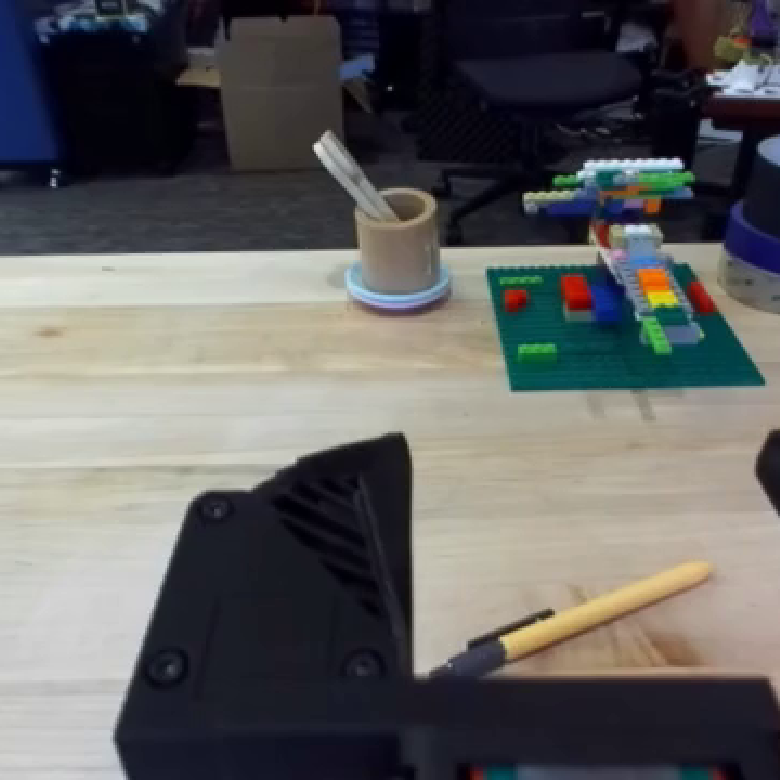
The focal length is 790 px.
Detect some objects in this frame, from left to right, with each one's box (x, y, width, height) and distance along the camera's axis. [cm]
1. cardboard box: [219, 15, 125, 156]; 300.8 cm
2. brown cup: [355, 188, 85, 107]; 55.4 cm
3. yellow pen: [429, 561, 284, 117]; 33.4 cm
4. black office chair: [433, 0, 208, 245]; 233.7 cm
5. green lego baseplate: [487, 264, 278, 128]; 51.9 cm
6. colorful lego model: [487, 160, 278, 230]; 47.6 cm

